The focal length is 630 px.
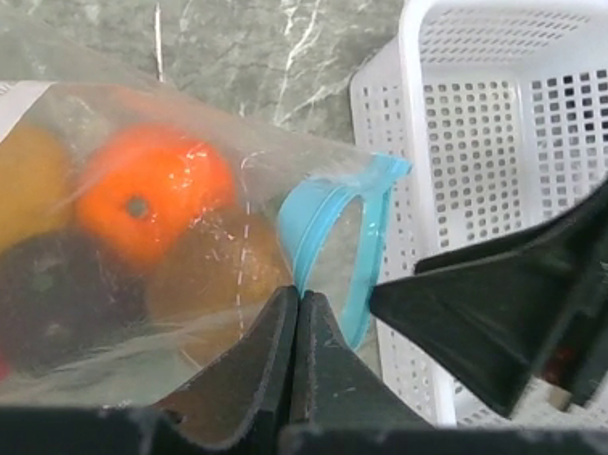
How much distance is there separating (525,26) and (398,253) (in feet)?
0.599

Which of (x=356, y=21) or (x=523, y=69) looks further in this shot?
(x=523, y=69)

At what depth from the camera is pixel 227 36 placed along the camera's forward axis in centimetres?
40.1

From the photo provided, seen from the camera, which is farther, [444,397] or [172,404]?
[444,397]

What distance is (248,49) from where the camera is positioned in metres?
0.409

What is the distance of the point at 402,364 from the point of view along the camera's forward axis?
43.4 centimetres

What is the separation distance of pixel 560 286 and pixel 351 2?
0.959ft

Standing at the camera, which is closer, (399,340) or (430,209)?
(430,209)

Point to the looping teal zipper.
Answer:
[299, 233]

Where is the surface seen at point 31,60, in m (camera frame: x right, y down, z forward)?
(-0.144, -0.089, 0.338)

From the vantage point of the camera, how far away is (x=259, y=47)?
413mm

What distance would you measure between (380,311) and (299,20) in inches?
9.39

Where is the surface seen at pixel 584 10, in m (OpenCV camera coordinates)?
(0.200, -0.155, 0.438)

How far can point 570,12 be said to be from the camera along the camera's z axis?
0.432 meters

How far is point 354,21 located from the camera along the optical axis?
456 mm

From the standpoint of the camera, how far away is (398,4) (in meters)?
0.479

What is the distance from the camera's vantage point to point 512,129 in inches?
21.52

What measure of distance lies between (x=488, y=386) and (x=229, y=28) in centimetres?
27.2
